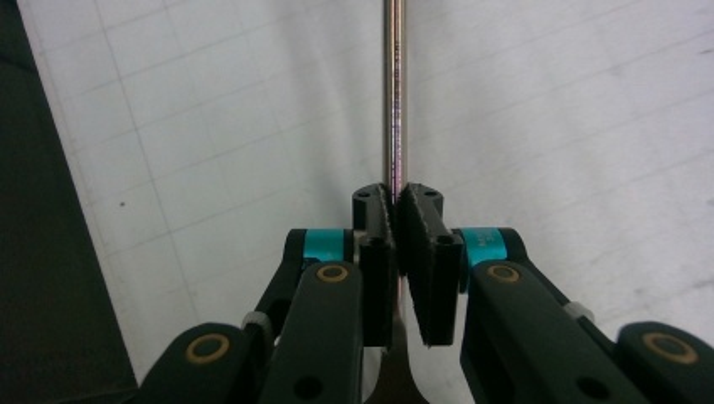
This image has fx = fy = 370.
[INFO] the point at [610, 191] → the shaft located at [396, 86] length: 8.4 cm
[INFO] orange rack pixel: orange rack not found
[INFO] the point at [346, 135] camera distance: 12.8 cm
